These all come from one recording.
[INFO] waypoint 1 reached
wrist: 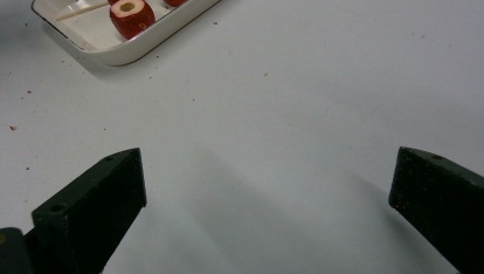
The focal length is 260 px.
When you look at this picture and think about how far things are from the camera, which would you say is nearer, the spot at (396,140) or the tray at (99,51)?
The spot at (396,140).

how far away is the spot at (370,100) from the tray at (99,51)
roughly 16.7 cm

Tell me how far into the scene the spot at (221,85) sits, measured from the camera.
Its depth is about 15.6 cm.

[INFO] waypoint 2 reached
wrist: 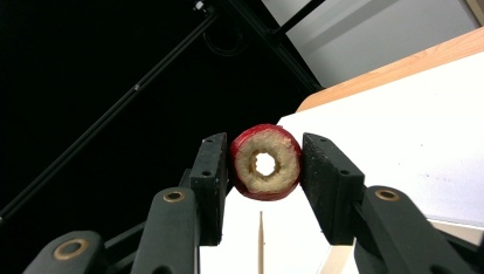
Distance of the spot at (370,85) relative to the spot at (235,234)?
approx 34.1 cm

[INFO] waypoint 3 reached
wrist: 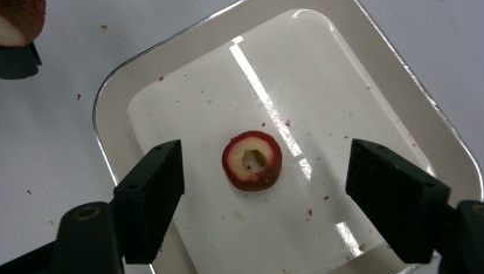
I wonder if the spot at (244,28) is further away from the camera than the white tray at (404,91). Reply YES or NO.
YES

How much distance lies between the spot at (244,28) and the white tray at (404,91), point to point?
About 9.2 cm apart.

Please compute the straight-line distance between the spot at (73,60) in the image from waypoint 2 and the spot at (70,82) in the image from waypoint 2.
My estimate is 9.3 cm.

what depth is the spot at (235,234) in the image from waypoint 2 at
Estimated at 41.0 cm.

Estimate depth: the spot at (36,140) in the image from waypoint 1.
It's 15.6 cm away.

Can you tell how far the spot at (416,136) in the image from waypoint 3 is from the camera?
Maybe 12.7 cm.

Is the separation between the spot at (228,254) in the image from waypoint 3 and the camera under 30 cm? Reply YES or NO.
YES

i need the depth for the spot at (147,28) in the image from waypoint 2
It's roughly 117.9 cm from the lens.

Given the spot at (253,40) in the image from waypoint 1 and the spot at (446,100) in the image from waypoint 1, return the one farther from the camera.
The spot at (253,40) in the image from waypoint 1, I'd say.

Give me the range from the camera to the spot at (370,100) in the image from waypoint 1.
Estimated at 13.2 cm.

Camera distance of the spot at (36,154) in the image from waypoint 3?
Roughly 15.0 cm from the viewpoint.

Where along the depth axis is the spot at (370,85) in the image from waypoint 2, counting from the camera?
Maybe 43.6 cm.

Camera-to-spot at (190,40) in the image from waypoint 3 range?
It's about 13.9 cm away.

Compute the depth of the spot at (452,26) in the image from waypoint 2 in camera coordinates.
About 116.8 cm.

